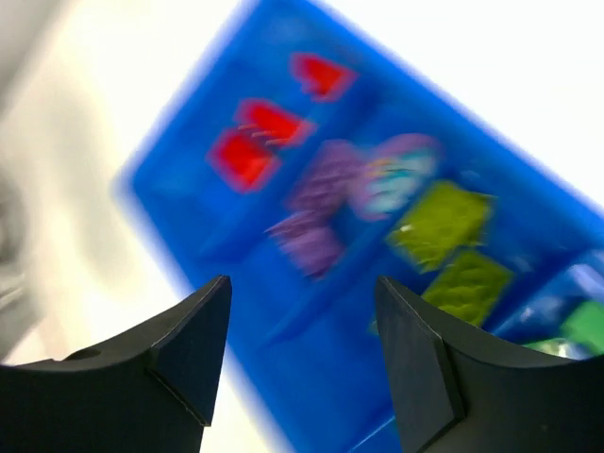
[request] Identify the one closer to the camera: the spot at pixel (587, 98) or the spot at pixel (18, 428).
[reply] The spot at pixel (18, 428)
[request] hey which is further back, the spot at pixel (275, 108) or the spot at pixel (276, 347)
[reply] The spot at pixel (275, 108)
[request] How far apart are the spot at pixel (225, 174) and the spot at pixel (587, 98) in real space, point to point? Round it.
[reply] About 28 centimeters
